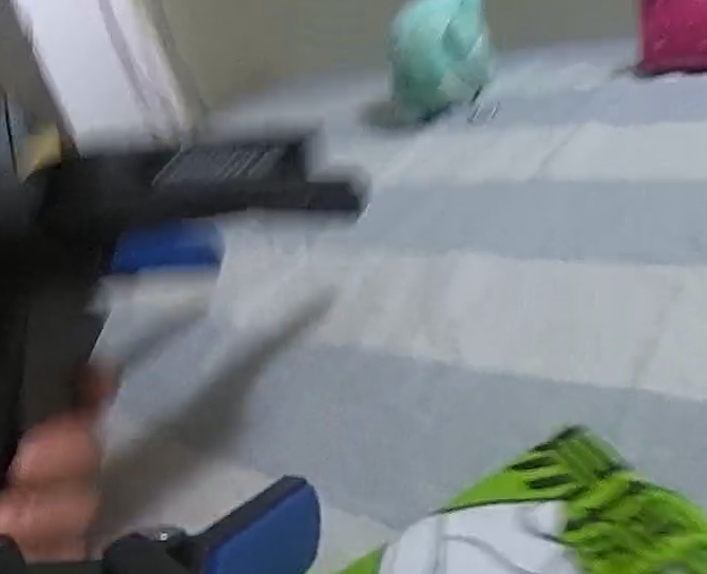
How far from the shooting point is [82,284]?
241 mm

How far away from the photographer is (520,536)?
145 millimetres

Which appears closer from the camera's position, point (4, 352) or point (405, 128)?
point (4, 352)

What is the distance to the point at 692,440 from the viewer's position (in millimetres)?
178

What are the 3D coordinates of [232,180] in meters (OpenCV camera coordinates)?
(-0.036, -0.031, 0.231)

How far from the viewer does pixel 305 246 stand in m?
0.398

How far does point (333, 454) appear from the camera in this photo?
0.789 feet

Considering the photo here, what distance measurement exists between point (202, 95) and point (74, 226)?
2.394 ft

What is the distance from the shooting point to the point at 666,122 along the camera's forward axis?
35.1cm

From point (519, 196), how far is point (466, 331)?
3.93 inches

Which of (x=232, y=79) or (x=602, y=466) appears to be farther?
(x=232, y=79)

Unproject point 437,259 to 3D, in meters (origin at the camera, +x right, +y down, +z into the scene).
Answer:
(0.034, -0.011, 0.321)

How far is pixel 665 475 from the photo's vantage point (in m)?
0.173

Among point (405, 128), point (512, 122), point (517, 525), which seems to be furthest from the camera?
point (405, 128)

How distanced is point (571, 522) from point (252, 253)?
0.301 m

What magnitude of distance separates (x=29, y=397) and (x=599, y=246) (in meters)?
0.201

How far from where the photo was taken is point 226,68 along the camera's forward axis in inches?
33.35

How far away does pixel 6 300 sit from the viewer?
216 mm

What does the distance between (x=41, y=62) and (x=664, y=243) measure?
76.6cm

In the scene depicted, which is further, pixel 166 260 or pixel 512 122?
pixel 512 122

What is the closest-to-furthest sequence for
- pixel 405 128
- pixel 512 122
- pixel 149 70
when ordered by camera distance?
pixel 512 122
pixel 405 128
pixel 149 70

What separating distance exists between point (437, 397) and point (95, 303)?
0.116m

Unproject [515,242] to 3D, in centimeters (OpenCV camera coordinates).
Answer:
(6.3, -1.8, 30.6)
